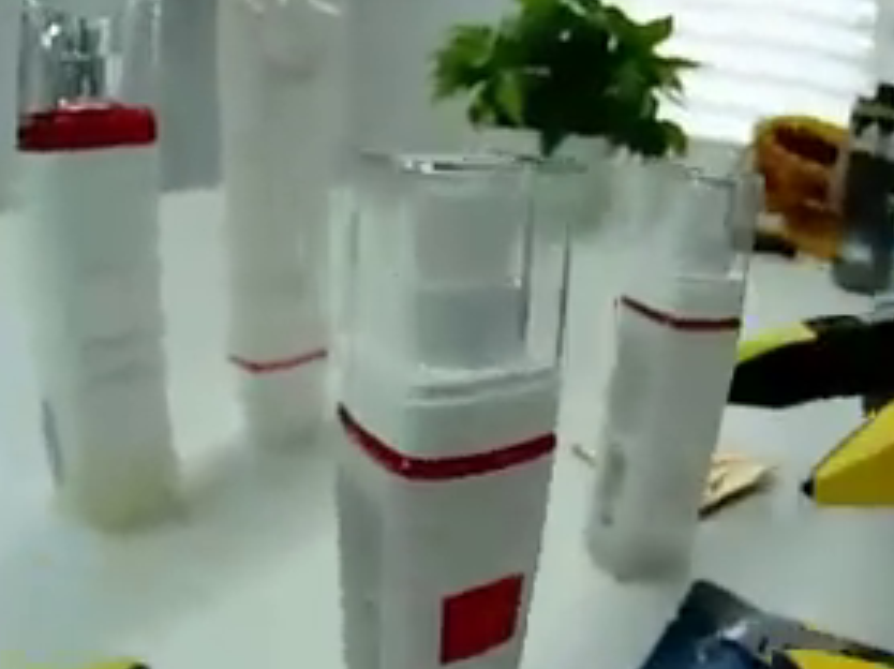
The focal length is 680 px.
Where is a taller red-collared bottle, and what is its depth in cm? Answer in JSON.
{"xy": [85, 49], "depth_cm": 15.5}
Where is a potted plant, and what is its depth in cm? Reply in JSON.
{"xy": [574, 75], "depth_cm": 82.4}
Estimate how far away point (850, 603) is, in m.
0.18
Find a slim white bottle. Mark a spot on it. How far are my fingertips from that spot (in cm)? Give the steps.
Where the fingertips would meet: at (432, 621), depth ≈ 12.4 cm
Slim white bottle: at (458, 284), depth ≈ 8.8 cm
Ahead = object depth − fingertip depth = 8.8 − 12.4 = -3.6 cm
Right of the fingertips ≈ 0.4 cm
Down from the fingertips ≈ -6.0 cm
Distance = √(ahead² + right² + down²) = √((-3.6)² + 0.4² + (-6.0)²) = 7.0 cm
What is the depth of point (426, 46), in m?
2.55
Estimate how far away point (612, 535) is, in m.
0.20
